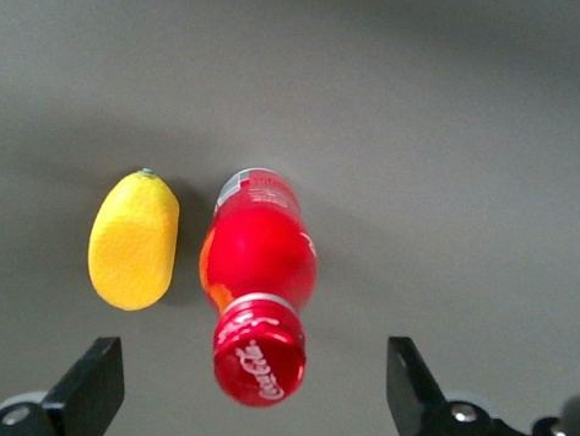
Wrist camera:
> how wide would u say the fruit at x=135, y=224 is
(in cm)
4.7 centimeters.
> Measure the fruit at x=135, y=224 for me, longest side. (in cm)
8.0 centimeters.
